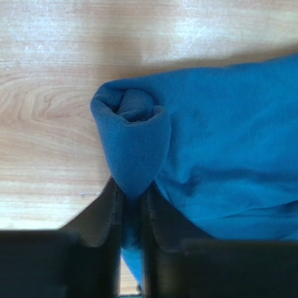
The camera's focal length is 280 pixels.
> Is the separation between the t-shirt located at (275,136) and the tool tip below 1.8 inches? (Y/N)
N
